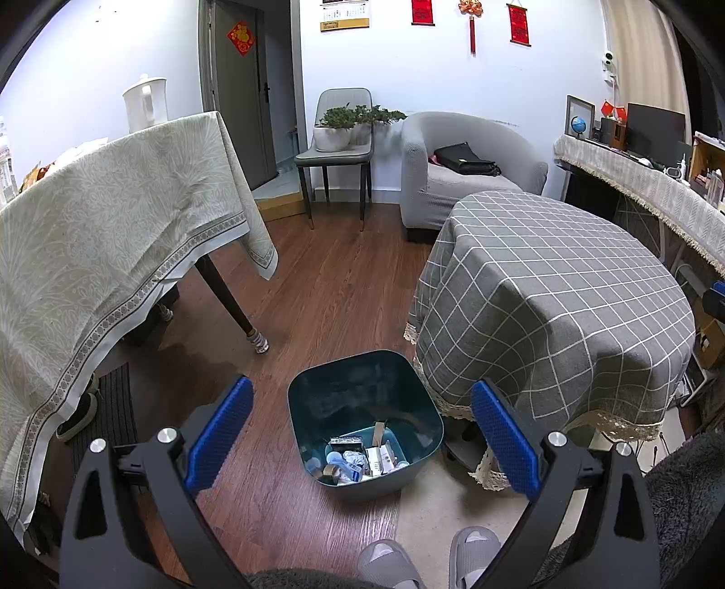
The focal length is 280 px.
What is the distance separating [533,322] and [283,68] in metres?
3.470

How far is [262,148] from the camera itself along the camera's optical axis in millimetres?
2411

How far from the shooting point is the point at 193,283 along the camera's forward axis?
1.214 metres

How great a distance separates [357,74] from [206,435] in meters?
1.944

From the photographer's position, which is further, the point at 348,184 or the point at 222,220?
the point at 348,184

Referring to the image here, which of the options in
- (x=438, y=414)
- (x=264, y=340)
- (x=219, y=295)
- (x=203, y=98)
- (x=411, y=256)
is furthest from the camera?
(x=203, y=98)

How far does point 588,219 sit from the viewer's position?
436mm

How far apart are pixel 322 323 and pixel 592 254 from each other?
0.844 metres

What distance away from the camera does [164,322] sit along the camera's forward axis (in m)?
1.001

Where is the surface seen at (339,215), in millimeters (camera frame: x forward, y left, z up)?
(1731, 136, 544)

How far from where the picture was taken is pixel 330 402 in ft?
1.864

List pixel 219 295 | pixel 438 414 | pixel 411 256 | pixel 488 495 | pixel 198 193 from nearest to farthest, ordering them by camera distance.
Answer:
pixel 438 414, pixel 198 193, pixel 488 495, pixel 219 295, pixel 411 256

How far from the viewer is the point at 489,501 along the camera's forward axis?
0.477 metres

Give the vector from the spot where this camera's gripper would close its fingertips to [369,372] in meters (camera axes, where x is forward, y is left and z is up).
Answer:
(0.405, -0.019, -0.108)

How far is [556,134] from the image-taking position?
126.8 centimetres

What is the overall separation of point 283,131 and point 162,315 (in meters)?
2.627

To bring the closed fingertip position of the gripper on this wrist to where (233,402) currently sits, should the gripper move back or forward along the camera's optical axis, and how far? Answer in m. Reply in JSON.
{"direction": "back", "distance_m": 0.041}

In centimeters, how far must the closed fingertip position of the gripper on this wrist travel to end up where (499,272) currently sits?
22.0

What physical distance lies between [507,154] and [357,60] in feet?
3.585

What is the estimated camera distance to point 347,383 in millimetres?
541

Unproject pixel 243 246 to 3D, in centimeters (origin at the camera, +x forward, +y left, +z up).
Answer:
(64.8, 29.3, 13.5)

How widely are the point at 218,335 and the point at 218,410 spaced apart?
0.986 meters

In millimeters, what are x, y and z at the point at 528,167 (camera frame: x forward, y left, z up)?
(1025, -788, 621)

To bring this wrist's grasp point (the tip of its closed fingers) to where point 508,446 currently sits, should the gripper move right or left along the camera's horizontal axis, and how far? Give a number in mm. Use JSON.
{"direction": "right", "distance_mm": 50}

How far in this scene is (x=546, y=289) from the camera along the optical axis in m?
0.251

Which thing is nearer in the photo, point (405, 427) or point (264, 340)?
point (405, 427)

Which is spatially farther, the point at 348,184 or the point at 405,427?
the point at 348,184
